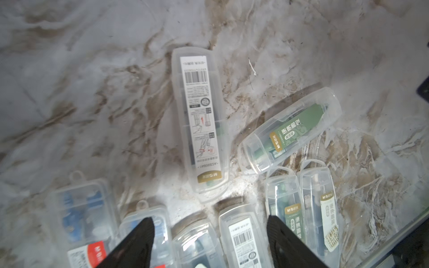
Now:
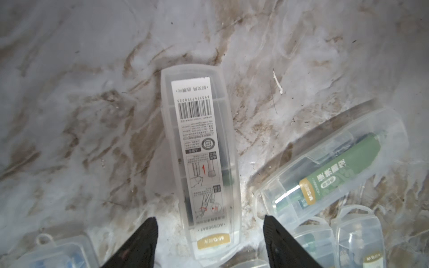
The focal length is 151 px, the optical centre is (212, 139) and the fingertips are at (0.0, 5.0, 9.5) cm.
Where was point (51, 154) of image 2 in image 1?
[84, 110]
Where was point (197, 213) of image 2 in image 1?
[197, 153]
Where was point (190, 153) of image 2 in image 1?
[193, 107]
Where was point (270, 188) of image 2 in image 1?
[249, 140]
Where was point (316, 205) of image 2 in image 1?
[283, 154]
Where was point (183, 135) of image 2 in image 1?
[187, 94]
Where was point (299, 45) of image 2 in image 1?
[265, 43]
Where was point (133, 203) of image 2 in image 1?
[146, 153]
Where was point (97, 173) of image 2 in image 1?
[120, 127]
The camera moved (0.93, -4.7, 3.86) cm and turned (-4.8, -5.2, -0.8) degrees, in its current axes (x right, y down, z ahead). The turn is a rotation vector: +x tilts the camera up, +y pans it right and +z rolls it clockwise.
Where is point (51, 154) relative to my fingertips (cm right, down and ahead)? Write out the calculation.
Same point in image 1: (84, 110)
Lens distortion: small
Corrected for the turn = (84, 110) rotated by (4.8, 5.2, 0.8) degrees = (104, 97)
Disparity in y = 97 − 154 = -57 px
Pixels from centre = 97 − 139 = -42 px
Depth = (focal length × move down − pixels from centre × move ahead) ÷ disparity = (151 × (-4.7) − (-42) × 3.86) ÷ (-57) = (-709.7 − (-162.12)) ÷ (-57) = -547.58 ÷ (-57) = 9.6 cm
Right of the camera = (x − centre x) × depth ÷ focal length = (51 − 212) × 9.6 ÷ 151 = -10.2 cm
Down from the camera = (y − centre y) × depth ÷ focal length = (154 − 139) × 9.6 ÷ 151 = 1.0 cm
From the fingertips = (right, down, depth) − fingertips = (-10.2, 1.0, 9.6) − (0.0, 5.0, 9.5) = (-10.2, -4.0, 0.1) cm
Would the fingertips close on that exact spot? no
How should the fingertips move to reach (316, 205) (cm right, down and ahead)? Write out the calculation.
Same point in image 1: (283, 154)
Lens distortion: small
Corrected for the turn = (283, 154) rotated by (4.8, 5.2, 0.8) degrees = (300, 143)
Disparity in y = 143 − 205 = -62 px
Pixels from centre = 143 − 139 = 4 px
Depth = (focal length × move down − pixels from centre × move ahead) ÷ disparity = (151 × (-4.7) − 4 × 3.86) ÷ (-62) = (-709.7 − 15.44) ÷ (-62) = -725.14 ÷ (-62) = 11.7 cm
Right of the camera ≈ 8.1 cm
Down from the camera ≈ 4.8 cm
From the fingertips = (right, down, depth) − fingertips = (8.1, 4.8, 11.7) − (0.0, 5.0, 9.5) = (8.1, -0.2, 2.2) cm
Would the fingertips close on that exact spot? no
